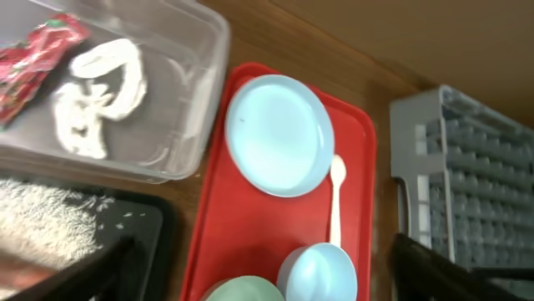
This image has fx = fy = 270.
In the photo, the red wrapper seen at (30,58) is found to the left of the gripper.
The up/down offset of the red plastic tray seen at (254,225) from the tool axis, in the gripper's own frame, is 18.4 cm down.
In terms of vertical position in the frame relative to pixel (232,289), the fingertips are further up.
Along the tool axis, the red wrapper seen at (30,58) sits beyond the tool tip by 21.5 cm.
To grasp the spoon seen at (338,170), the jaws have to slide right.
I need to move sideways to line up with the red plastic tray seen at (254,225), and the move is 1.7 cm left.
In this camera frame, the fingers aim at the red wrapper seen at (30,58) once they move up.
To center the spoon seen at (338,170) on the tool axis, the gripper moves 11.9 cm right and 15.6 cm down.
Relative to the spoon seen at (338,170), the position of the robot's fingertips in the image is lower.
